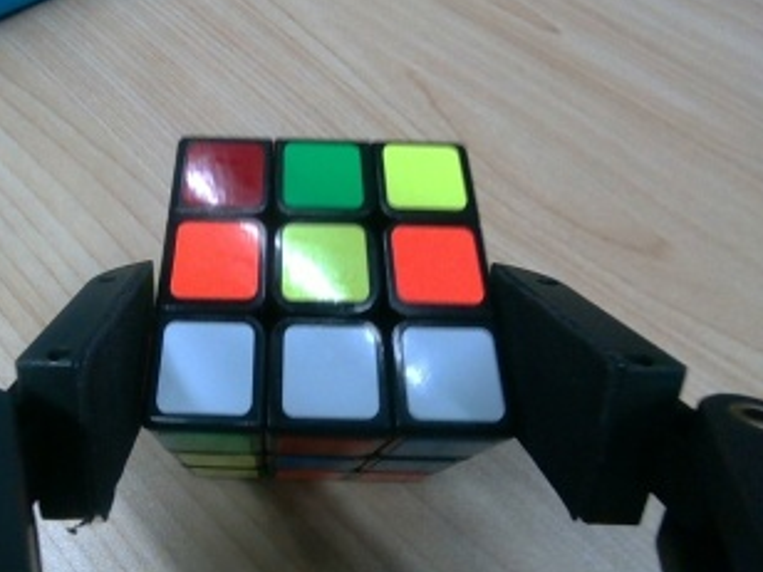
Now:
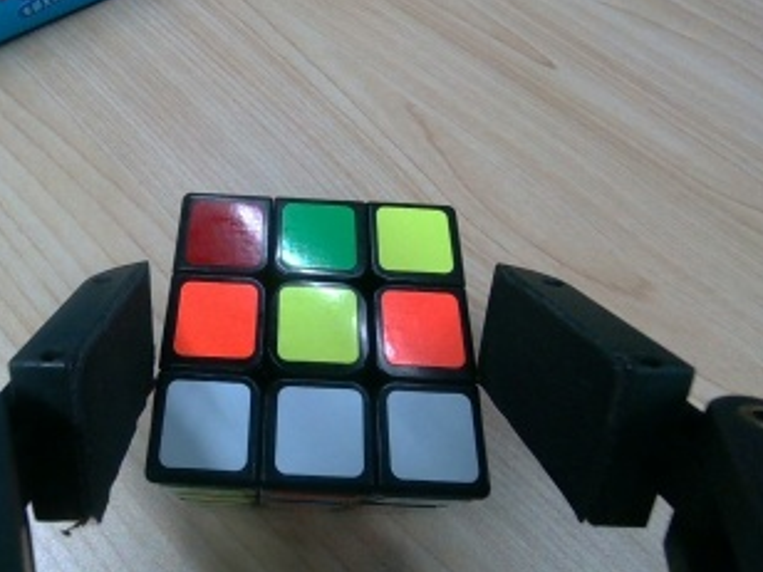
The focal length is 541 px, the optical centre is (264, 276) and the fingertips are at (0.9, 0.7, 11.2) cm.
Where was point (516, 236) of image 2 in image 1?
[527, 198]
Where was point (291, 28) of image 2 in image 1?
[287, 0]
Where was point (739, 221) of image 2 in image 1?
[757, 178]
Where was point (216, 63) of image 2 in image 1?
[211, 35]
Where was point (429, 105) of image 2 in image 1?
[431, 71]
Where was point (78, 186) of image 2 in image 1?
[71, 159]
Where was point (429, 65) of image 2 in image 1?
[430, 33]
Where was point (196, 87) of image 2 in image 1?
[192, 60]
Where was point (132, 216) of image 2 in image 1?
[128, 188]
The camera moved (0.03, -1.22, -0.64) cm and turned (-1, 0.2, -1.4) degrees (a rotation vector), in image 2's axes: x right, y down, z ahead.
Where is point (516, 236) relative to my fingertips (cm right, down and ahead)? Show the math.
Same point in image 1: (527, 198)
Lens distortion: small
With the camera's turn undone = (527, 198) rotated by (1, -0.2, 1.4) degrees = (527, 195)
Disparity in y = 195 − 236 = -41 px
Pixels from centre = 195 − 276 = -81 px
Depth = (focal length × move down − pixels from centre × move ahead) ÷ disparity = (541 × (-1.22) − (-81) × (-0.64)) ÷ (-41) = (-660.02 − 51.84) ÷ (-41) = -711.86 ÷ (-41) = 17.4 cm
Right of the camera = (x − centre x) × depth ÷ focal length = (516 − 264) × 17.4 ÷ 541 = 8.1 cm
Down from the camera = (y − centre y) × depth ÷ focal length = (236 − 276) × 17.4 ÷ 541 = -1.3 cm
Offset = (right, down, depth) − fingertips = (8.1, -1.3, 17.4) − (0.9, 0.7, 11.2) = (7.2, -2.0, 6.2) cm
Between the fingers? no
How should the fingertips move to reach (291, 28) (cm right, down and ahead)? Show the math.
Same point in image 1: (287, 0)
Lens distortion: small
With the camera's turn undone = (287, 0) rotated by (1, -0.2, 1.4) degrees = (292, -11)
Disparity in y = -11 − 28 = -39 px
Pixels from centre = -11 − 276 = -287 px
Depth = (focal length × move down − pixels from centre × move ahead) ÷ disparity = (541 × (-1.22) − (-287) × (-0.64)) ÷ (-39) = (-660.02 − 183.68) ÷ (-39) = -843.7 ÷ (-39) = 21.6 cm
Right of the camera = (x − centre x) × depth ÷ focal length = (291 − 264) × 21.6 ÷ 541 = 1.1 cm
Down from the camera = (y − centre y) × depth ÷ focal length = (28 − 276) × 21.6 ÷ 541 = -9.9 cm
Offset = (right, down, depth) − fingertips = (1.1, -9.9, 21.6) − (0.9, 0.7, 11.2) = (0.2, -10.6, 10.4) cm
Between the fingers? no
